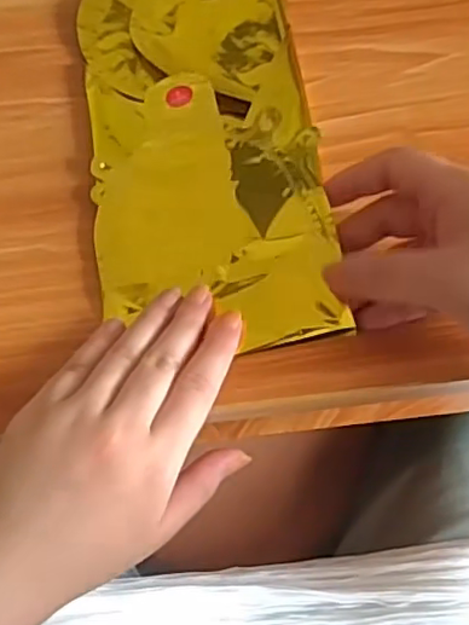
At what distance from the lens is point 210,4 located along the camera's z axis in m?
0.433

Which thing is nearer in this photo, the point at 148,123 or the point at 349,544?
the point at 148,123

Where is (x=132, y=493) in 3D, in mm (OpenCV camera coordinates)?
(-44, 78, 297)

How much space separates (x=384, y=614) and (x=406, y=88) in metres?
0.352

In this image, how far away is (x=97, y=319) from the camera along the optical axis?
0.351 metres

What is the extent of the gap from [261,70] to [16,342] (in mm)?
208

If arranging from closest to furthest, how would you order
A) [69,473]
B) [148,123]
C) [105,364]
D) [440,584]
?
[69,473]
[105,364]
[148,123]
[440,584]

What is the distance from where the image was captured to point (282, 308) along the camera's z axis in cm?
35.1

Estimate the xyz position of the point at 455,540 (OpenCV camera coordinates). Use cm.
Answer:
(16.5, 17.2, 53.4)

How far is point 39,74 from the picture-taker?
412 mm

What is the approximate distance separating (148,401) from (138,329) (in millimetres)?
42

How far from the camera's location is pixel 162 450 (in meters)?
0.305

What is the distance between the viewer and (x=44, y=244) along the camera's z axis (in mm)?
370

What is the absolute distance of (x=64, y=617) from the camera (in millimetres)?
472

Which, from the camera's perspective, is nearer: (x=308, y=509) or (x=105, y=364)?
(x=105, y=364)

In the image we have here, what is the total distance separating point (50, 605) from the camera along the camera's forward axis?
302 millimetres

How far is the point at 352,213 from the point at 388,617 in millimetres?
308

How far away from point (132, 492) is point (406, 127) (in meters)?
0.255

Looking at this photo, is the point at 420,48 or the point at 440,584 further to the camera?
the point at 440,584

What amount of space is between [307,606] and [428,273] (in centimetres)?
31.7

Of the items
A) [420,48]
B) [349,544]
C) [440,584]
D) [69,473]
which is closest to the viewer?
[69,473]

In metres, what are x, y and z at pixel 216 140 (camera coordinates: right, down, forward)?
(-0.010, -0.091, 0.377)

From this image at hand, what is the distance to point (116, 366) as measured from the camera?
12.73 inches
